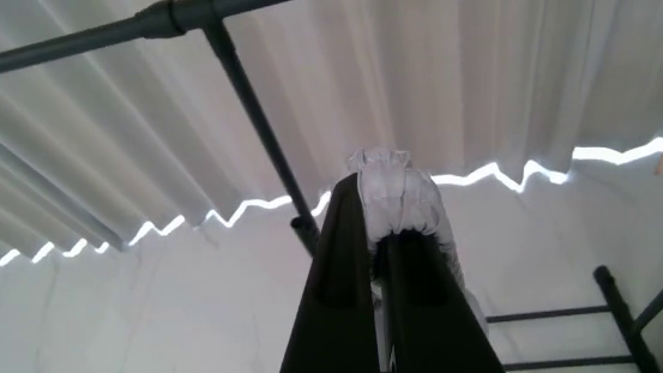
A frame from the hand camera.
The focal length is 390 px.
Between the surface at (76, 120) and the surface at (152, 101), what's the distance?
(A) 0.08 m (B) 0.15 m (C) 0.28 m (D) 0.04 m
Answer: C
In this image, is the surface at (285, 204) over 2 m away from the camera?
(A) No (B) Yes
Answer: A
How long would a straight line from the surface at (285, 204) to the surface at (305, 150) be?
(A) 0.73 m (B) 0.33 m (C) 0.07 m (D) 0.15 m
Answer: B
Find the distance between the surface at (152, 101) and the camera.
(A) 11.78 m (B) 1.27 m (C) 2.67 m (D) 5.61 m
Answer: B
Give me the depth of the surface at (174, 136).
(A) 1.38 m (B) 2.69 m (C) 0.70 m
Answer: A
Tell me the distance between the camera and the surface at (592, 120).
(A) 0.18 m (B) 0.68 m (C) 1.32 m (D) 0.35 m
Answer: C
